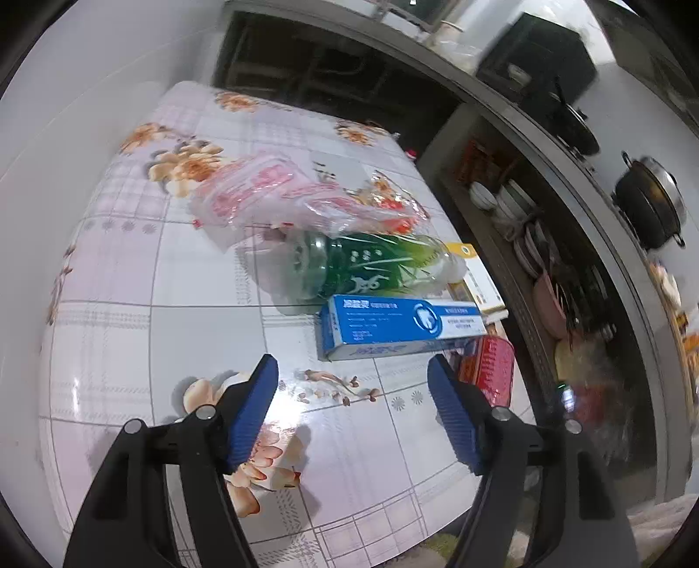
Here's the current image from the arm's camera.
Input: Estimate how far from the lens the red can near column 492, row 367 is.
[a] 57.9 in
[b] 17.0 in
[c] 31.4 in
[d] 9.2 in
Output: [d] 9.2 in
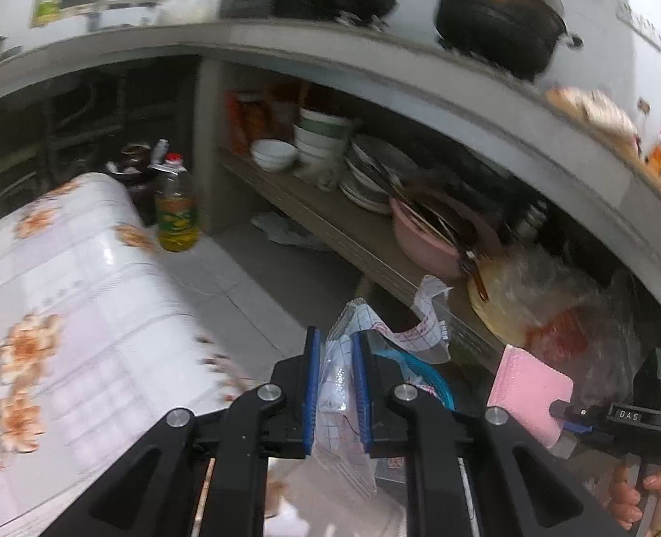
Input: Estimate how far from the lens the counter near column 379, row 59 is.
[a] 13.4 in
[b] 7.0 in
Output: [a] 13.4 in
